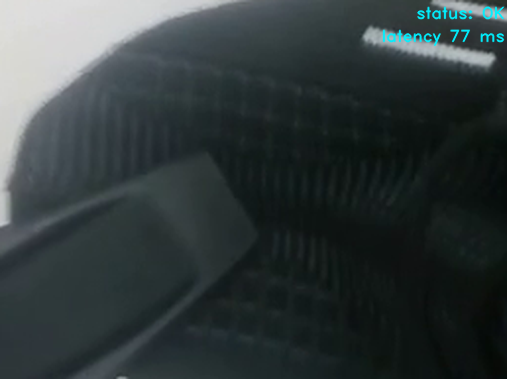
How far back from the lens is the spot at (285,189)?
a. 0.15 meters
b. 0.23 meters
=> b
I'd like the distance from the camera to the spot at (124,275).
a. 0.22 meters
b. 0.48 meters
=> a
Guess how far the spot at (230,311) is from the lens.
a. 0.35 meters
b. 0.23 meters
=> b
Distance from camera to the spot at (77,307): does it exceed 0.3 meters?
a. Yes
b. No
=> b
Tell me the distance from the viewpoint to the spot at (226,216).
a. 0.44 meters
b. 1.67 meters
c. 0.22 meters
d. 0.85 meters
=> c
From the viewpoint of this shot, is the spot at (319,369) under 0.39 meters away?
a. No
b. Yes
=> b
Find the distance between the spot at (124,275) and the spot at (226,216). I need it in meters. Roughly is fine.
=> 0.02 meters.
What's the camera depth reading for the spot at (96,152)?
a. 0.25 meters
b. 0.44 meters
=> a
